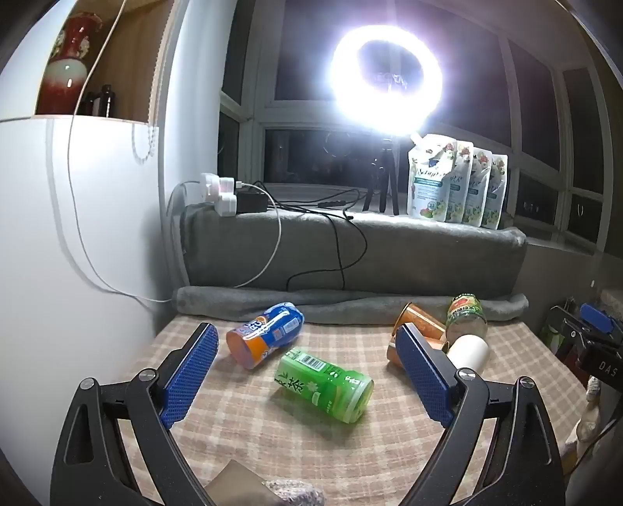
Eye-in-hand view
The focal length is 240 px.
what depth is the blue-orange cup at About 33.0 centimeters from the camera.
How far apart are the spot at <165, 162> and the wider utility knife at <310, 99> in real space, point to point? I can't answer that: there isn't a wider utility knife in the photo.
